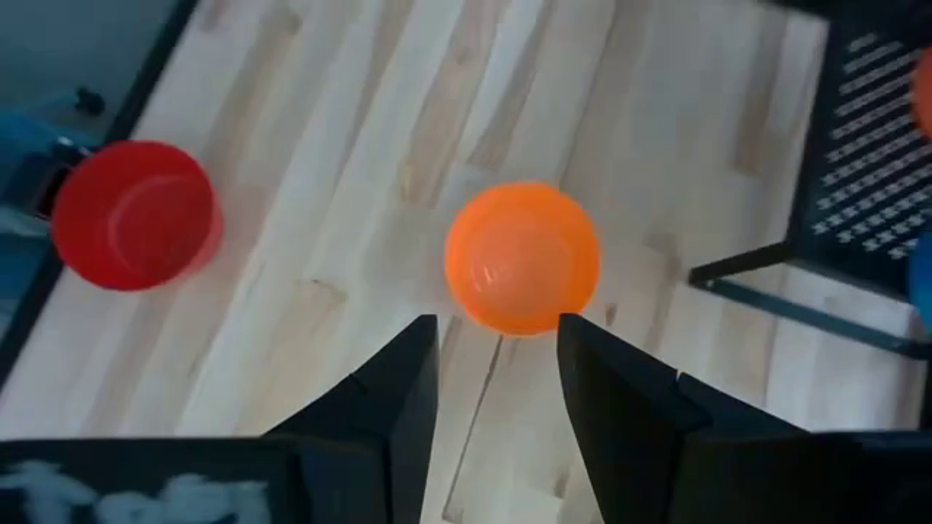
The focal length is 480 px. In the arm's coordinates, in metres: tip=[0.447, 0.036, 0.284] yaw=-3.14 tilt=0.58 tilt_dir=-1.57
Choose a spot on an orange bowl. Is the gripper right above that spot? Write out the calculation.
Orange bowl: at (520, 255)
Going straight down, the gripper lands at: (475, 358)
Offset right in the image: about 0.037 m
Offset up in the image: about 0.086 m
Image right, in the arm's axes = (cos(yaw), sin(yaw)) = (cos(-3.14), sin(-3.14)) = (-1.000, -0.002)
Image up, in the arm's axes = (-sin(yaw), cos(yaw)) = (0.002, -1.000)
Move = offset right * image right + offset up * image up = 0.037 * (-1.000, -0.002) + 0.086 * (0.002, -1.000) = (-0.037, -0.086) m
Target = tip + move = (0.447, 0.036) + (-0.037, -0.086) = (0.410, -0.050) m
Length of the move = sqrt((-0.037)^2 + (-0.086)^2) = 0.094 m
Lined up (within 0.02 m)? 0.094 >= 0.02, so no
